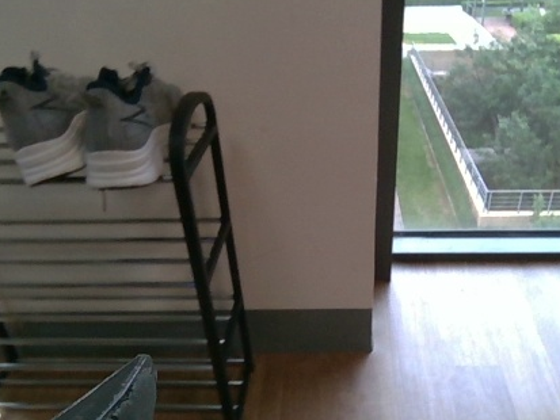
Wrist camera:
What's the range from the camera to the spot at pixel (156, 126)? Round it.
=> 70 cm
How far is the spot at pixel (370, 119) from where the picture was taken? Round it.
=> 83 cm
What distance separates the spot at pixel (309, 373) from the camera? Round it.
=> 105 cm
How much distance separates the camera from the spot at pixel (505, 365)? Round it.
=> 102 cm
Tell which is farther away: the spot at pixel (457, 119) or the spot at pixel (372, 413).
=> the spot at pixel (457, 119)
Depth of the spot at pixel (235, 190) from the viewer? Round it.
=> 88 cm
